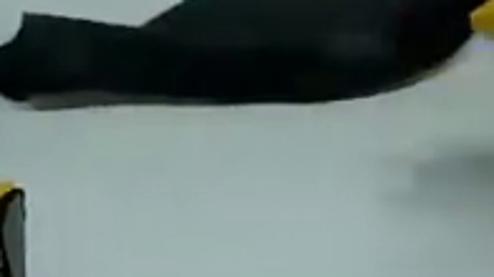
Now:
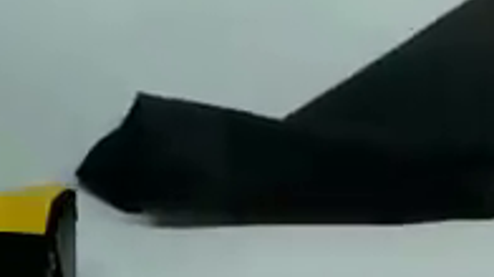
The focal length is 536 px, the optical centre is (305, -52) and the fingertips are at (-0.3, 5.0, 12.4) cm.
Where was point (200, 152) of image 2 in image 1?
[71, 50]
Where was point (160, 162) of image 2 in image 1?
[41, 59]
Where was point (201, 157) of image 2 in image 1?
[72, 54]
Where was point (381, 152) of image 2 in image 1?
[216, 47]
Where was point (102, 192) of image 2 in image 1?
out of view
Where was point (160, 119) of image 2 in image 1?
[41, 32]
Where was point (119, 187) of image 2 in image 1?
[10, 83]
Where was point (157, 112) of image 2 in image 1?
[39, 26]
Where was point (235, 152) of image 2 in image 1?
[102, 55]
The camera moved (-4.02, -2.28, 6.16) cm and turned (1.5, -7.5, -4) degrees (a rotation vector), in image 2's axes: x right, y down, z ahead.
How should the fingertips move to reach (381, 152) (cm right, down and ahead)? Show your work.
Same point in image 1: (216, 47)
Lens distortion: too large to triangulate
Depth ≈ 17.6 cm
Right of the camera ≈ 2.7 cm
Down from the camera ≈ 7.1 cm
From the fingertips = (right, down, depth) − fingertips = (2.7, 7.1, 17.6) − (-0.3, 5.0, 12.4) = (3.0, 2.1, 5.2) cm
Between the fingers? no
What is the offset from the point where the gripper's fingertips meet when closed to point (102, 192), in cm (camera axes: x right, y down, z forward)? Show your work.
Same point in image 1: out of view, so can't triangulate
Depth ≈ 15.2 cm
Right of the camera ≈ -6.6 cm
Down from the camera ≈ 7.9 cm
From the fingertips = (right, down, depth) − fingertips = (-6.6, 7.9, 15.2) − (-0.3, 5.0, 12.4) = (-6.3, 2.9, 2.8) cm
Between the fingers? no
